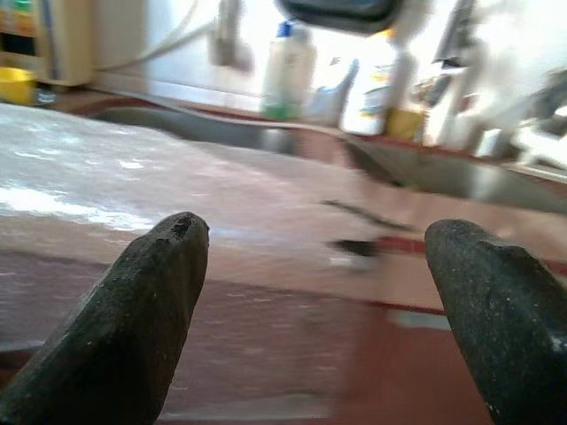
Which is further into the scene, the spot at pixel (295, 191) or the white plastic bottle near (288, 80)? Reply in plain English.
The white plastic bottle near (288, 80), by depth.
What's the depth to the spot at pixel (394, 65)? (in cm) Reply in plain English.
74.9 cm.
What's the camera depth reading for the spot at pixel (516, 126)? (in cm) Reply in plain English.
It's 76.6 cm away.
What's the depth of the spot at pixel (43, 212) in this frame? (in cm) Reply in plain English.
31.4 cm or so.
Looking at this photo, what's the depth of the spot at pixel (503, 298)? (in cm) Reply in plain English.
Depth: 6.7 cm.
Check: the spot at pixel (498, 399) nearer than 10 cm to camera?
yep
Q: distance between the spot at pixel (503, 298) and the white plastic bottle near (288, 80)? (in cm) Reply in plain English.
Roughly 76.8 cm.
